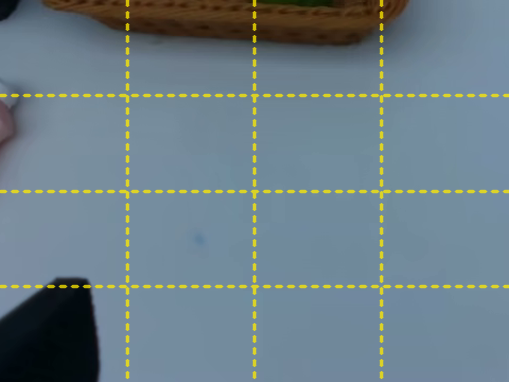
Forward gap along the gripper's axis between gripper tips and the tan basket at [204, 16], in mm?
382
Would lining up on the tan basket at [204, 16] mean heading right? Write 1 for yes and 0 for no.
0
